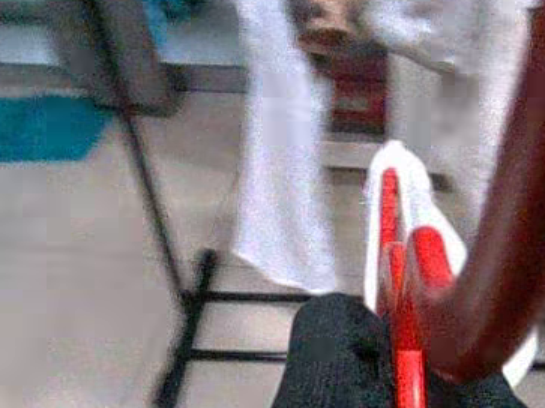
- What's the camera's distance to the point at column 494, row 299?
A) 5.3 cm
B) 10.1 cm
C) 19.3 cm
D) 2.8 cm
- A) 5.3 cm
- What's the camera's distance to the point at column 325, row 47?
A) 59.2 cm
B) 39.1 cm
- A) 59.2 cm
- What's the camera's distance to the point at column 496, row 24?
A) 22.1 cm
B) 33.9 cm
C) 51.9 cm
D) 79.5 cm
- C) 51.9 cm
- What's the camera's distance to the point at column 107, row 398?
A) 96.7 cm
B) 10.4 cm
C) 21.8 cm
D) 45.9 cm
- A) 96.7 cm
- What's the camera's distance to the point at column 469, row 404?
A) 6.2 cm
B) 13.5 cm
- A) 6.2 cm
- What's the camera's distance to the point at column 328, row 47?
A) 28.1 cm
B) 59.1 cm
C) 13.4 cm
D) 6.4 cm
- B) 59.1 cm
